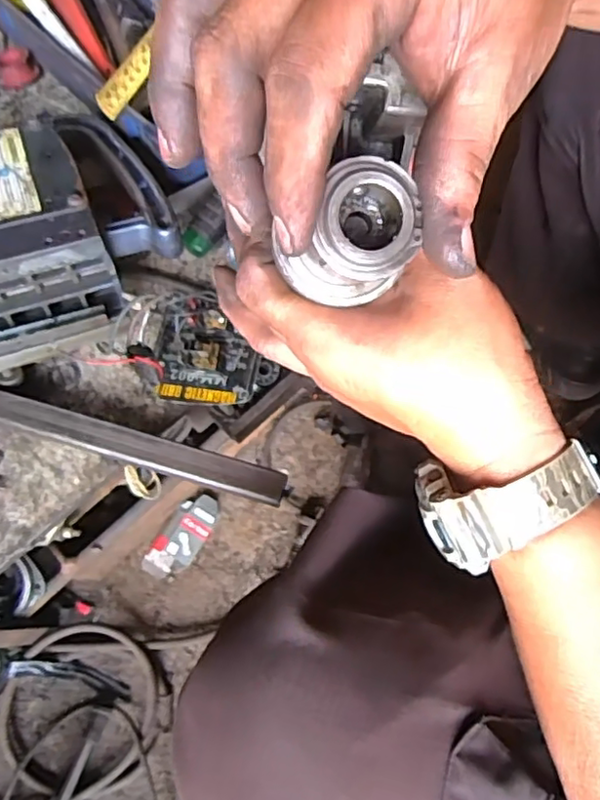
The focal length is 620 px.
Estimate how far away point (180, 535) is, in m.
0.73
